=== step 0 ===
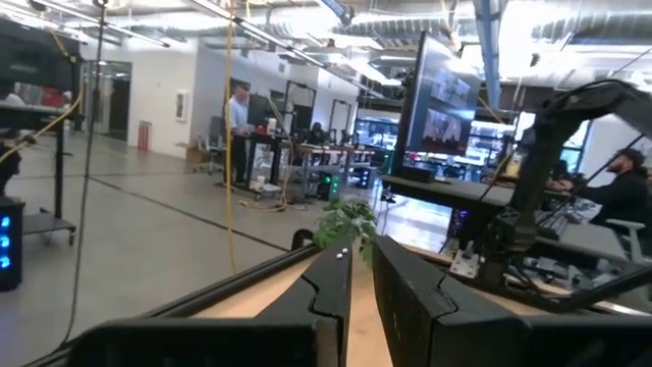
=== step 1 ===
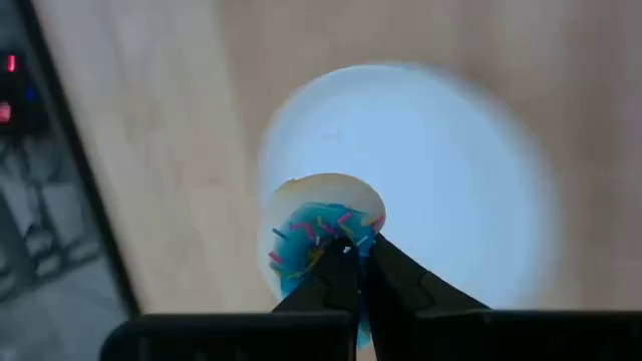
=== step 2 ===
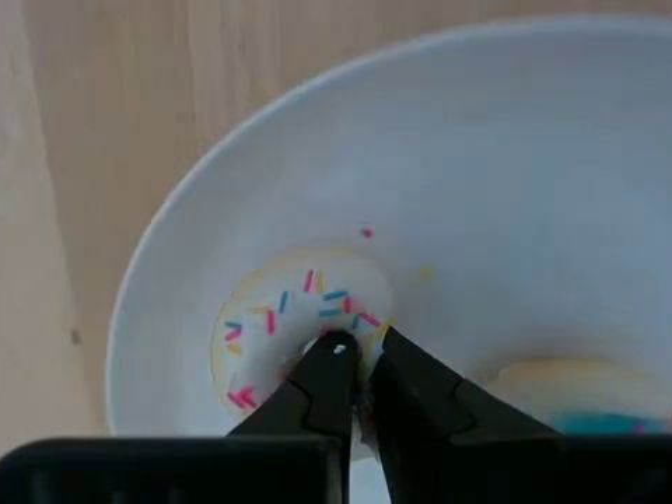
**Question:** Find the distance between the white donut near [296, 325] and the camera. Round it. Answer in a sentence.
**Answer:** It's roughly 0.1 metres from the lens.

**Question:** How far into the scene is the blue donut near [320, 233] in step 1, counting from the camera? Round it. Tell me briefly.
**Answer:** 0.1 metres, roughly.

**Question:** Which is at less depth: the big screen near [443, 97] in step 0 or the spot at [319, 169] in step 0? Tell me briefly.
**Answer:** the big screen near [443, 97] in step 0

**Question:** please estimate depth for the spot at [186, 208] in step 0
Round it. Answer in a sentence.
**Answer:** It's about 3.7 metres away.

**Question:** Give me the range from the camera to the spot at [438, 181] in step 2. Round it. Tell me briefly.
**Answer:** 0.1 metres or so.

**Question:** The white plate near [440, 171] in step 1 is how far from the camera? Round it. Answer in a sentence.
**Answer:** It's 0.2 metres away.

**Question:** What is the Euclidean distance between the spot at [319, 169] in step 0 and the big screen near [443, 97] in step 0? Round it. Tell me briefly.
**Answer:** Approximately 3.4 metres.

